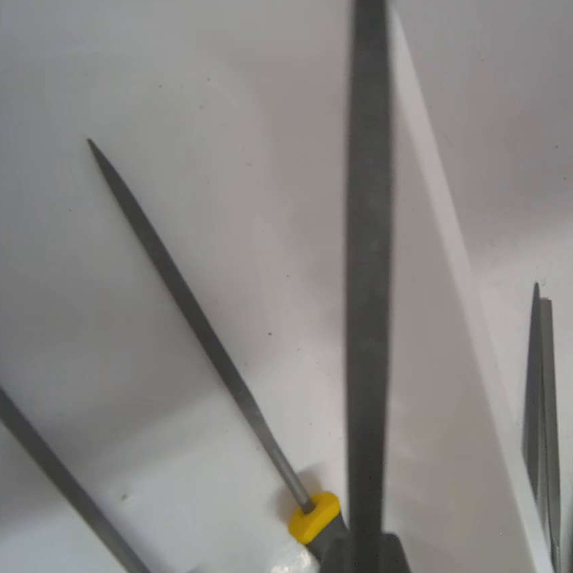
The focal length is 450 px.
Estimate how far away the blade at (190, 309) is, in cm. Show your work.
Real span ≈ 13.0 cm
Edge pixels: (89, 139), (311, 511)
Span in pixels = √((311 − 89)² + (511 − 139)²) = 433 px
Distance = focal length × real span ÷ span in pixels = 450 × 13.0 ÷ 433 = 13.5 cm
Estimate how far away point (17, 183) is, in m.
0.120
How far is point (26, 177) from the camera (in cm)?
12.1
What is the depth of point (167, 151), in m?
0.137
